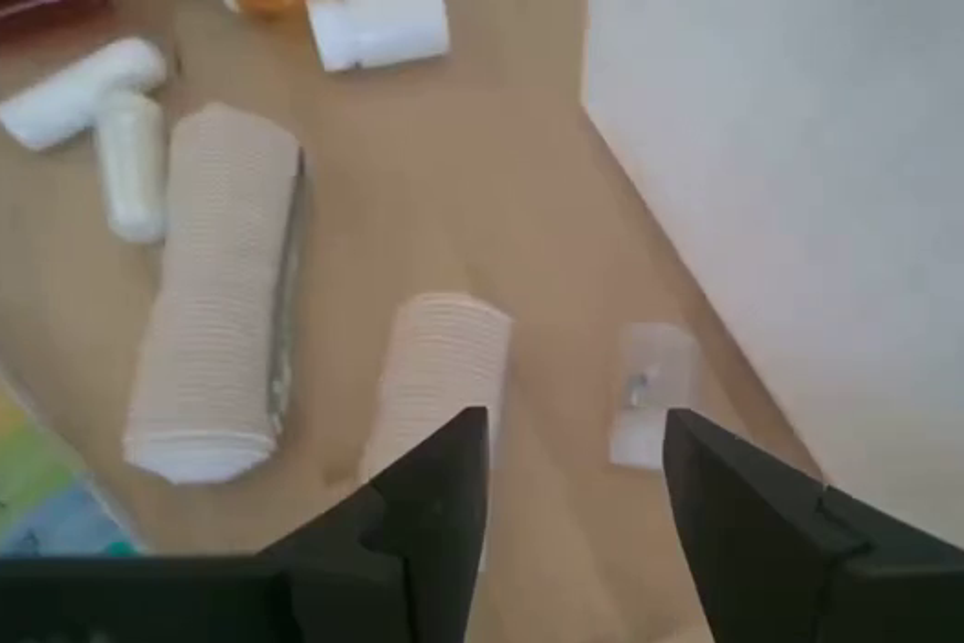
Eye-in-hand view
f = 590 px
With a tolerance of 50 mm, is the gripper pointed at the short gauze roll seen at (433, 381)? nope
Quick check: fingertips to the short gauze roll seen at (433, 381), along the approach axis, how far? 117 mm
